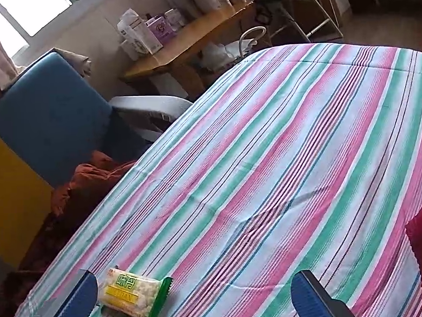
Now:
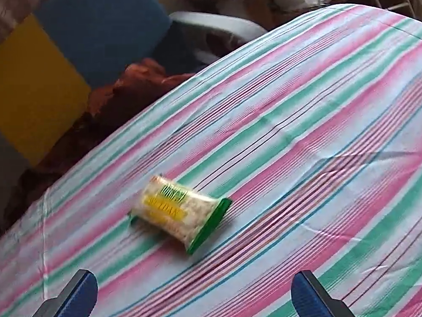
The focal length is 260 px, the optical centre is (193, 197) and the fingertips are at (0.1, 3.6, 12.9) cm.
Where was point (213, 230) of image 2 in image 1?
[162, 306]
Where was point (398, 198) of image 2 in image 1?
[314, 237]
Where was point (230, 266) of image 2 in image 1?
out of view
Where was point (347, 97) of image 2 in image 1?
[260, 155]
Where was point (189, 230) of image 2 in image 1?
[142, 311]
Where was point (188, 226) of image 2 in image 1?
[141, 307]
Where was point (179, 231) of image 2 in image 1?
[134, 313]
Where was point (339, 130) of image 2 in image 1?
[255, 190]
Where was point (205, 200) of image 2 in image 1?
[152, 282]
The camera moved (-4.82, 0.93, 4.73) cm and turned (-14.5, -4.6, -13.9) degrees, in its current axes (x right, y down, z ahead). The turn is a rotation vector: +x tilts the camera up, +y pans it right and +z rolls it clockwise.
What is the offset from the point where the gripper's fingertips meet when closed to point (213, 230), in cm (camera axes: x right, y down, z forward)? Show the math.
In image 1: (162, 306)
Lens distortion: too large to triangulate
Depth by eye ≈ 23.7 cm
Right of the camera = (x - centre x) * depth / focal length = (213 - 193) * 23.7 / 260 = 1.8 cm
Down from the camera = (y - centre y) * depth / focal length = (230 - 197) * 23.7 / 260 = 3.0 cm
From the fingertips = (right, down, depth) - fingertips = (1.8, 3.0, 23.7) - (0.1, 3.6, 12.9) = (1.7, -0.6, 10.8) cm
If I closed now, would that point be between the fingertips? no
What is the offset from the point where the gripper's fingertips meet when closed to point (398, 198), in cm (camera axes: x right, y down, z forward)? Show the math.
In image 1: (314, 237)
Lens distortion: too large to triangulate
Depth by eye ≈ 16.8 cm
Right of the camera ≈ 17.2 cm
Down from the camera ≈ 0.1 cm
From the fingertips = (right, down, depth) - fingertips = (17.2, 0.1, 16.8) - (0.1, 3.6, 12.9) = (17.1, -3.5, 3.9) cm
If I closed now, would that point be between the fingertips? no
